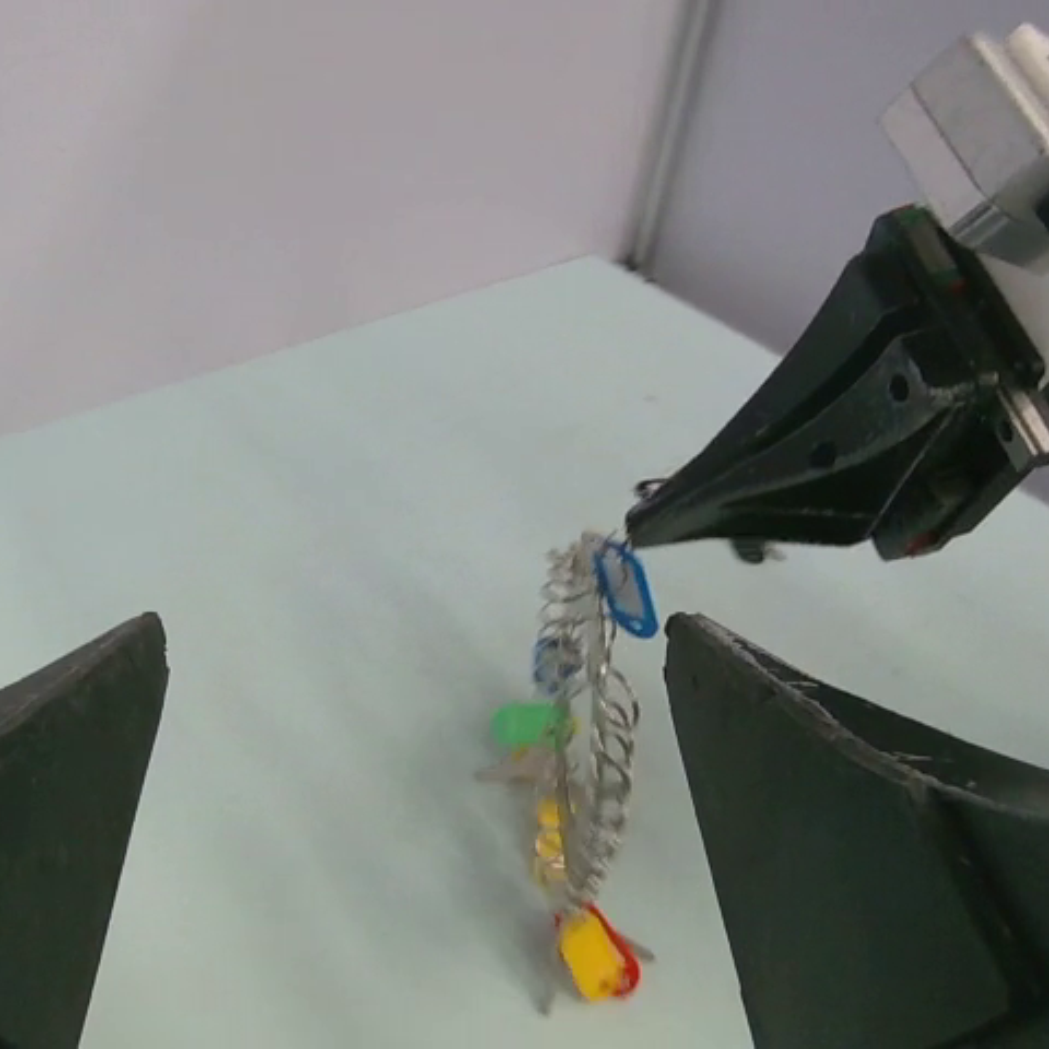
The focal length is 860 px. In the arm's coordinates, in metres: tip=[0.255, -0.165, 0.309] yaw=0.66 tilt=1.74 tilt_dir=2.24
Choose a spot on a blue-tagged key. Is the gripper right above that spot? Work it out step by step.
Blue-tagged key: pixel (621, 578)
Where the gripper would land: below the picture
Gap right in the picture ~ 0.084 m
Gap up in the picture ~ 0.131 m
Picture right, in the arm's axes = (cos(yaw), sin(yaw)) = (cos(0.66), sin(0.66)) = (0.790, 0.613)
Picture up, in the arm's axes = (-sin(yaw), cos(yaw)) = (-0.613, 0.790)
Move = gap right * picture right + gap up * picture up = 0.084 * (0.790, 0.613) + 0.131 * (-0.613, 0.790) = (-0.014, 0.155) m
New position = tip + move = (0.255, -0.165) + (-0.014, 0.155) = (0.241, -0.010) m
Length of the move = sqrt((-0.014)**2 + 0.155**2) = 0.156 m
Lined up (within 0.02 m)? 0.156 >= 0.02, so no
